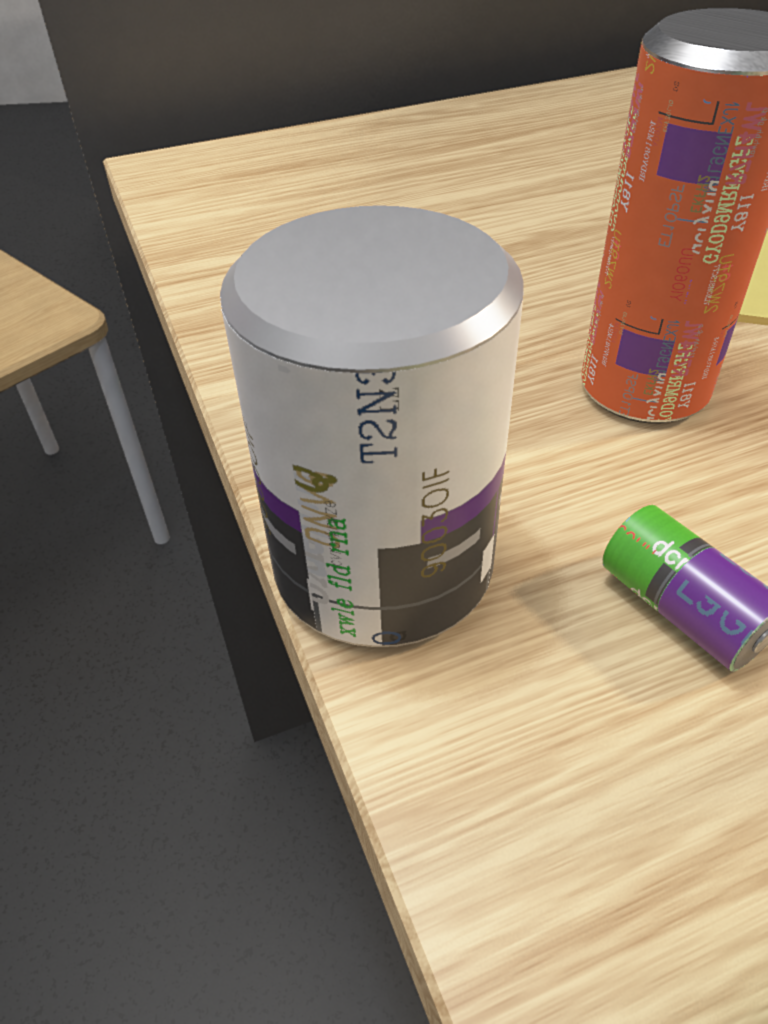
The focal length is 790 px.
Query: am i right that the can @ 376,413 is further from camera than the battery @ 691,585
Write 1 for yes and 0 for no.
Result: 0
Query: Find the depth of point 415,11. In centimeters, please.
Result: 58.4cm
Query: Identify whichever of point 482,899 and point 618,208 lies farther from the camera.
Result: Point 618,208
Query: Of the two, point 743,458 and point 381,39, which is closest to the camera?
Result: Point 743,458
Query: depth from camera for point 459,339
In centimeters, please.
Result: 17.2cm
